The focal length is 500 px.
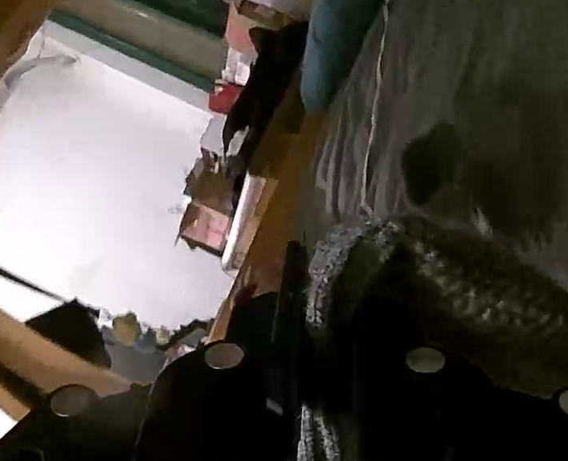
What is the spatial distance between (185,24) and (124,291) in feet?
3.979

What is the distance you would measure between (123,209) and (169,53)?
2.539 feet

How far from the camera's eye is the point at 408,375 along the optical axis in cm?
8.0

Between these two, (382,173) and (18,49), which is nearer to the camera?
(382,173)

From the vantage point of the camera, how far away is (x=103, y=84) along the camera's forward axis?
2348mm

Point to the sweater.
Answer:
(480,275)

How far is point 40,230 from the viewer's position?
2.184m

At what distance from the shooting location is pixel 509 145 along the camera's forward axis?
0.364 meters

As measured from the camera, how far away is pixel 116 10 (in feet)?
6.711

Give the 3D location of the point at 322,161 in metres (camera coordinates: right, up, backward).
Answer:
(0.070, 0.124, -0.889)

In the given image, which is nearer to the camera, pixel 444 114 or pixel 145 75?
pixel 444 114

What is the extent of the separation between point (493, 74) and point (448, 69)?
3.82 inches

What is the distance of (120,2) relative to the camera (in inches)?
75.51

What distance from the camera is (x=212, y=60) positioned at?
213.5 centimetres

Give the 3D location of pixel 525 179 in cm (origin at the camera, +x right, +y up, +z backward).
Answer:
(18.8, 3.5, -35.3)

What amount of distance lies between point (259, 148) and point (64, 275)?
1.452 m

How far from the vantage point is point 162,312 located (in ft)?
7.160

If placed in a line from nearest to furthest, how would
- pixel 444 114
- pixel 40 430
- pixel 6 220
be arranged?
pixel 40 430 → pixel 444 114 → pixel 6 220
